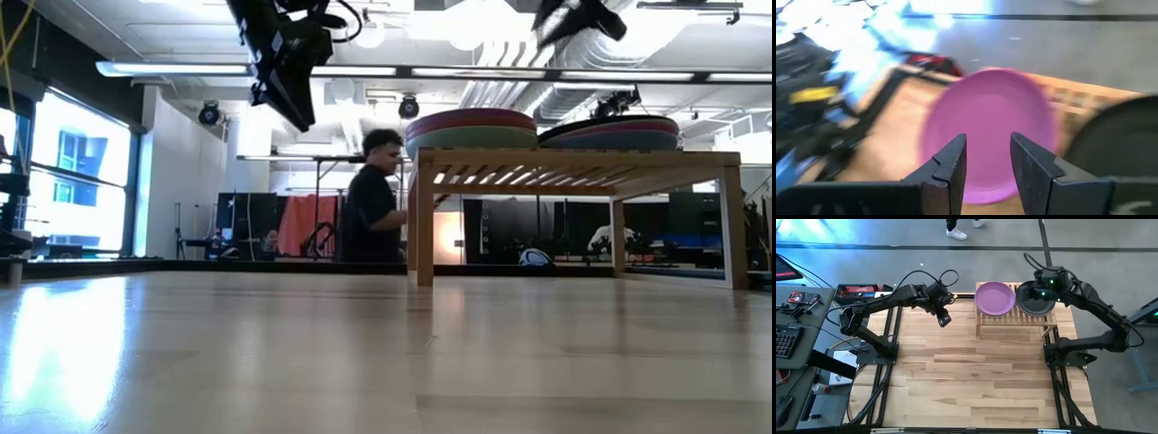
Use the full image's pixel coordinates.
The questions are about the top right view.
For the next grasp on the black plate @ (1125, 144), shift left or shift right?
right
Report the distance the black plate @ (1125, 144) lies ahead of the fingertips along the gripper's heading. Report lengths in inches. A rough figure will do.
4 inches
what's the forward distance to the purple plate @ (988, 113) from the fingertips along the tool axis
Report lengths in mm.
173 millimetres
